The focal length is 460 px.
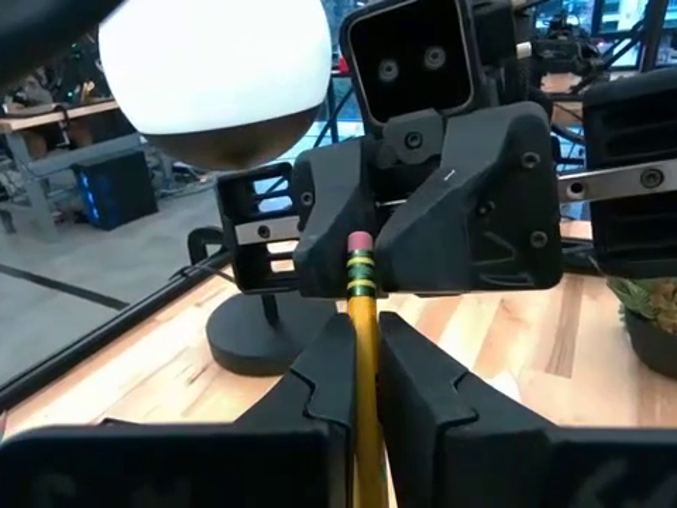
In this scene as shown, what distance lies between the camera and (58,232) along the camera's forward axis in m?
3.278

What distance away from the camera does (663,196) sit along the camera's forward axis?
0.152m

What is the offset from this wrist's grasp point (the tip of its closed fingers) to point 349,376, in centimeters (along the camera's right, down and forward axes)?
(-0.6, -0.1, -3.6)

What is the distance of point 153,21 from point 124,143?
3.396 meters

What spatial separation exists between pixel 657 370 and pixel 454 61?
1.338 ft

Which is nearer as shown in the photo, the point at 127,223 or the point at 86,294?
the point at 86,294

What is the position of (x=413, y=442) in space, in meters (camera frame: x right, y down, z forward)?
(0.012, 0.029, 0.071)

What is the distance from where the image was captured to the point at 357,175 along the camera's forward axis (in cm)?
15.4

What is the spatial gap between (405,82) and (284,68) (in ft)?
0.655

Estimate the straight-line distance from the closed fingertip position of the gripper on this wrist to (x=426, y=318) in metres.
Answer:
0.450

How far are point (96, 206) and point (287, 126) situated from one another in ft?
10.527

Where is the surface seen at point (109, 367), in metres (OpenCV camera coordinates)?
(-0.258, 0.128, 0.503)

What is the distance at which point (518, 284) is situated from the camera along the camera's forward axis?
14.4 cm

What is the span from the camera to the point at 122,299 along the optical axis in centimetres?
232.5

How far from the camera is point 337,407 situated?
6.3 centimetres

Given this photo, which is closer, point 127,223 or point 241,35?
point 241,35

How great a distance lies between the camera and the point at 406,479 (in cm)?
7.5

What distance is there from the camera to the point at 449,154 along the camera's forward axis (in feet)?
0.464

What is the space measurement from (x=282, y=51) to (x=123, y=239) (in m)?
3.065

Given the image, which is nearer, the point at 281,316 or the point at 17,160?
the point at 281,316

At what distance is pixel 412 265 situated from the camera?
0.103 meters

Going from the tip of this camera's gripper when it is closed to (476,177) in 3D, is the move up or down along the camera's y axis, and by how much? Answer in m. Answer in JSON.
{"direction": "up", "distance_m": 0.041}

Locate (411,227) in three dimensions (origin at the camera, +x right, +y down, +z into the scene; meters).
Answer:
(0.016, -0.006, 0.104)

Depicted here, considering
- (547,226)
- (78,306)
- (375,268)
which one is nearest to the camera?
(375,268)

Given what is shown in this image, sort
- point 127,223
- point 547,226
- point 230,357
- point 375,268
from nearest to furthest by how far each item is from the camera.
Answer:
1. point 375,268
2. point 547,226
3. point 230,357
4. point 127,223

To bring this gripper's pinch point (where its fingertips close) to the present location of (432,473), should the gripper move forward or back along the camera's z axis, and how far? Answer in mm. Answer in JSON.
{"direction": "back", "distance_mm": 47}

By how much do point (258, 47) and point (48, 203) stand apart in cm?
338.9
